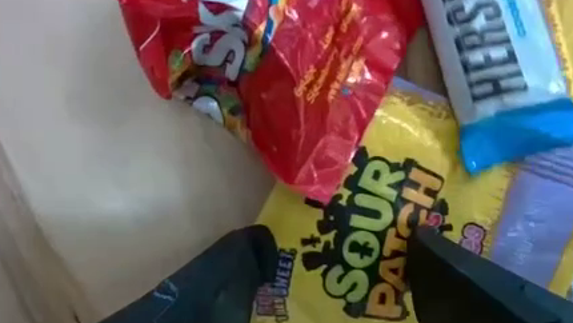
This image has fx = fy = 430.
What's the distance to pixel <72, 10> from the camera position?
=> 10.0 cm
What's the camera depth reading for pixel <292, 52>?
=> 9.1 cm
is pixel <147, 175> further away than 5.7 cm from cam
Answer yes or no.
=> yes
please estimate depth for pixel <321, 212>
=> 9.9 cm
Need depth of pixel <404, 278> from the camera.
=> 10.1 cm
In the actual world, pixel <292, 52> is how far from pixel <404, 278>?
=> 5.8 cm
